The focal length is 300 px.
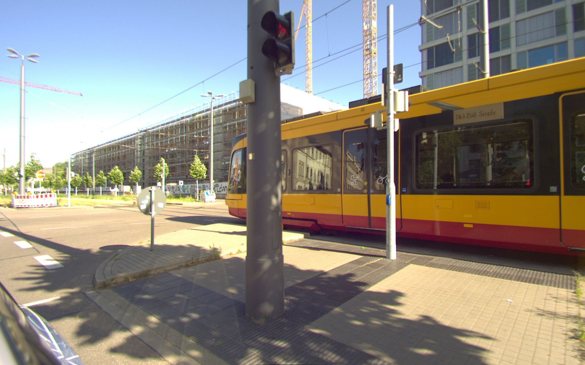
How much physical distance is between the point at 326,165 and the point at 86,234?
8.26 m

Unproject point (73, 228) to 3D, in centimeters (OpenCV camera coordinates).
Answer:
(-821, 177, 1165)

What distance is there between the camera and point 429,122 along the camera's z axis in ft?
20.3

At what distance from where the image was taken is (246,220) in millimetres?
10444

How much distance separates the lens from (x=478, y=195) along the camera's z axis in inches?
216

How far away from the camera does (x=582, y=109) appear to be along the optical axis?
4555mm

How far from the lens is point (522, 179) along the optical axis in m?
5.03

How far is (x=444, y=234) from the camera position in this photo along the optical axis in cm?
593

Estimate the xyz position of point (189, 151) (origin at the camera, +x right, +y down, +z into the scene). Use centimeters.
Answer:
(-2549, -759, 7888)

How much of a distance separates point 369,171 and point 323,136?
5.62 ft

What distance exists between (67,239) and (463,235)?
1039 cm

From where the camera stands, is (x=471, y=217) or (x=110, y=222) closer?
(x=471, y=217)

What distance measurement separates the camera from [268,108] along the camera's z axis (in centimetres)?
322

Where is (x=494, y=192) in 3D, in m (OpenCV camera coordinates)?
(3.61, 0.19, 5.30)

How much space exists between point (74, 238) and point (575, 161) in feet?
39.4

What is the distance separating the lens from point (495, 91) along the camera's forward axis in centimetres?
540

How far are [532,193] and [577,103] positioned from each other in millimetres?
1485

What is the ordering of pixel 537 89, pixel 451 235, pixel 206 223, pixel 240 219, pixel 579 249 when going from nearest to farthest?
pixel 579 249 → pixel 537 89 → pixel 451 235 → pixel 240 219 → pixel 206 223

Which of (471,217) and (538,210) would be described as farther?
(471,217)

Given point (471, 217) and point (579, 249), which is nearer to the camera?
point (579, 249)

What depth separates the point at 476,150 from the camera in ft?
18.7

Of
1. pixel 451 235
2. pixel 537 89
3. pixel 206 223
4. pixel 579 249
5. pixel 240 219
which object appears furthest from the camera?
pixel 206 223

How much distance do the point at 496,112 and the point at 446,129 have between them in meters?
0.83
